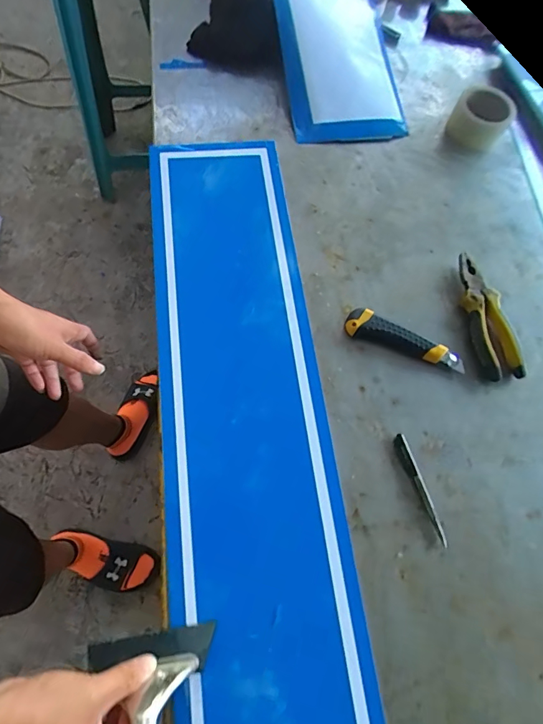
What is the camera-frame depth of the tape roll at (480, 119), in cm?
73.3
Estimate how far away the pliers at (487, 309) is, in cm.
58.9
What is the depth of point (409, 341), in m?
0.560
